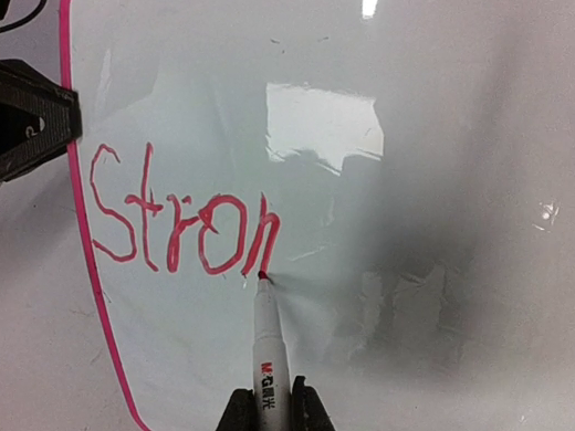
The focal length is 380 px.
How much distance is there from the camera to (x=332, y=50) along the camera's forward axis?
110 mm

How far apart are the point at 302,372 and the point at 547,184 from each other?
0.123 metres

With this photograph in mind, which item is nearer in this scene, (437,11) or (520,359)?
(437,11)

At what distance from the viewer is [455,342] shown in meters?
0.130

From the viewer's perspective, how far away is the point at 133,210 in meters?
0.153

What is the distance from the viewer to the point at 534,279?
0.370ft

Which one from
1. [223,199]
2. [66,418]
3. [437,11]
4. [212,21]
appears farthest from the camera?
[66,418]

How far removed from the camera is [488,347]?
12.6 centimetres

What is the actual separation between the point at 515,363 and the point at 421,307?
0.049 metres

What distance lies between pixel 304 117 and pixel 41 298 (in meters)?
0.368

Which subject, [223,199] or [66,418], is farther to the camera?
[66,418]

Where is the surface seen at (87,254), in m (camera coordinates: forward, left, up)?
(0.171, 0.099, -0.020)

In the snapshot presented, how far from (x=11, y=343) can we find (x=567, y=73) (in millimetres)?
477

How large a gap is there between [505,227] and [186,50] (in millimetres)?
124

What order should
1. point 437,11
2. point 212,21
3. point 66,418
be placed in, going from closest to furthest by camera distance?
1. point 437,11
2. point 212,21
3. point 66,418

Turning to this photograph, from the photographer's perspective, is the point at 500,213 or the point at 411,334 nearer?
the point at 500,213

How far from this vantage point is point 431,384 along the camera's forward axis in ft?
0.457

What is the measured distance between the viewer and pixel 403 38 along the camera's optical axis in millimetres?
102

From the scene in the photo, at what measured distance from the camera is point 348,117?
0.380ft

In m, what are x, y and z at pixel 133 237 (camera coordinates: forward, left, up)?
(0.158, 0.068, -0.010)

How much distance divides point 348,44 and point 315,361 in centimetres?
12.2

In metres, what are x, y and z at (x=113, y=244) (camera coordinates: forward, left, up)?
(0.164, 0.081, -0.014)

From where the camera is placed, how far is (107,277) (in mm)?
173
